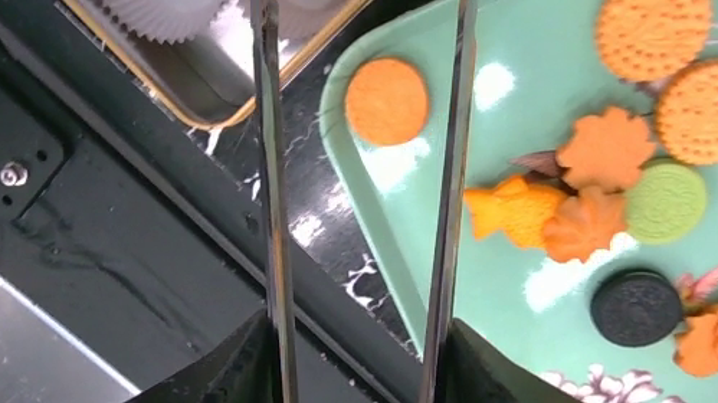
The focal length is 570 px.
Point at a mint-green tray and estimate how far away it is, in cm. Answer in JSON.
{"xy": [540, 78], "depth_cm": 27.3}
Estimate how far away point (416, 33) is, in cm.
27.0
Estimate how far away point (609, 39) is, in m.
0.252
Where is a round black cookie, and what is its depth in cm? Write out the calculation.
Location: (636, 308)
Edge pixels: (598, 327), (675, 289)
Size in pixels = √((675 - 598)² + (327 - 289)²) = 86 px
Physical size ≈ 4.5 cm
Distance from the camera = focal length · physical size / size in pixels = 570 · 4.5 / 86 = 29.8 cm
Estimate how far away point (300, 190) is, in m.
0.316
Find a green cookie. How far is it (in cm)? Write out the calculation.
Location: (668, 200)
Edge pixels: (639, 239), (691, 168)
Size in pixels = √((691 - 639)² + (239 - 168)²) = 88 px
Physical size ≈ 4.2 cm
Distance from the camera = focal length · physical size / size in pixels = 570 · 4.2 / 88 = 27.2 cm
